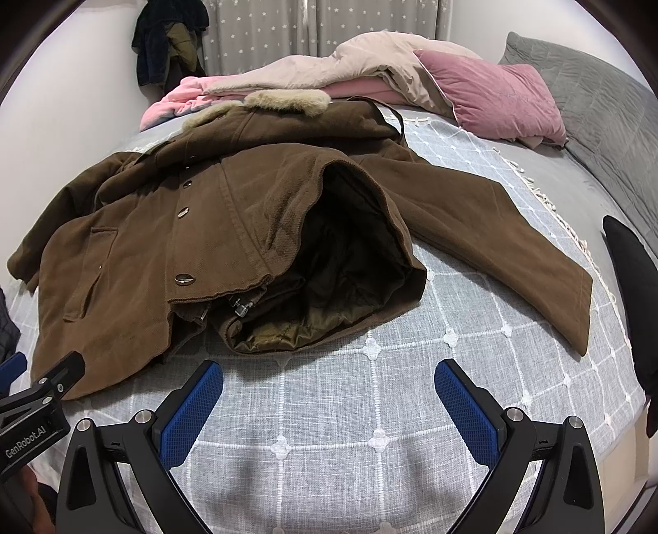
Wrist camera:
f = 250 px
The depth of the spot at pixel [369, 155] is 353 mm.
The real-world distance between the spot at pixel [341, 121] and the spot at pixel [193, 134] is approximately 234 mm.
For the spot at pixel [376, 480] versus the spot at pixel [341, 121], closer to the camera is the spot at pixel [376, 480].
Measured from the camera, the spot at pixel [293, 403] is 186 mm away.
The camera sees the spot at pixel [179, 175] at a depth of 335 mm.
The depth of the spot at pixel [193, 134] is 304 mm.
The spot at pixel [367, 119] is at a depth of 338 mm.
